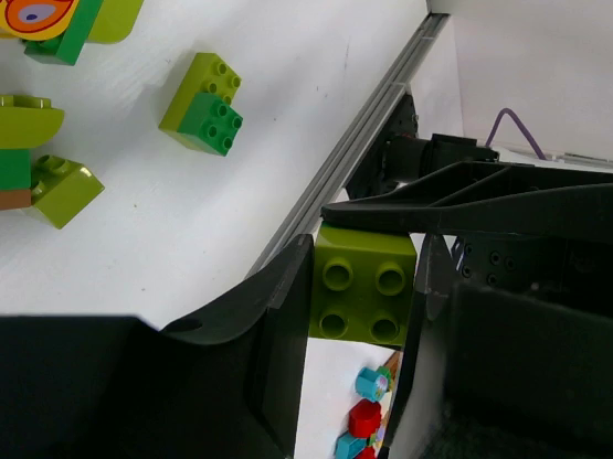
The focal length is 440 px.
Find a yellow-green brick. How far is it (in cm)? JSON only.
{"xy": [363, 280], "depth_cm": 13.2}
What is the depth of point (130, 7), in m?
0.232
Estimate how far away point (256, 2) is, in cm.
35.0
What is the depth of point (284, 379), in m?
0.090
